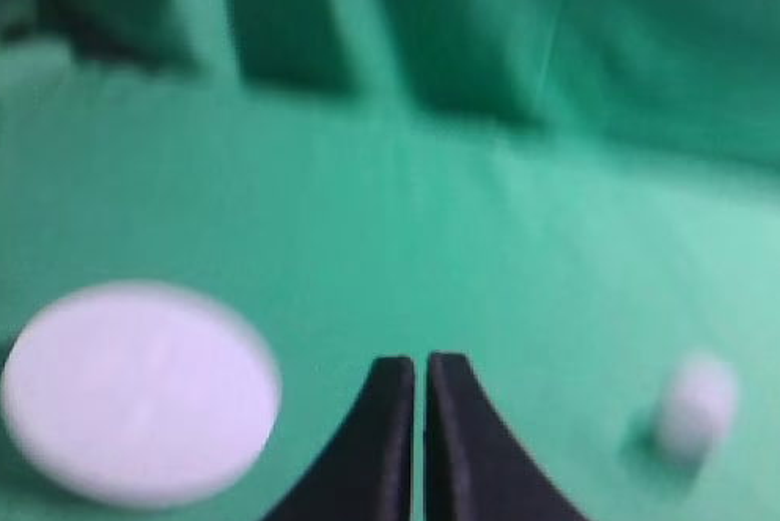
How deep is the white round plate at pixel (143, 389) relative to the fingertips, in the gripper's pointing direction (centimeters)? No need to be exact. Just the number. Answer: 18
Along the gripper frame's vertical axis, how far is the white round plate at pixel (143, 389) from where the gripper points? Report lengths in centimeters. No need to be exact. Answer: 12 down
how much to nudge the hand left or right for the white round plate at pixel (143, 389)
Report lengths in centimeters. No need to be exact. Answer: 12 to the left
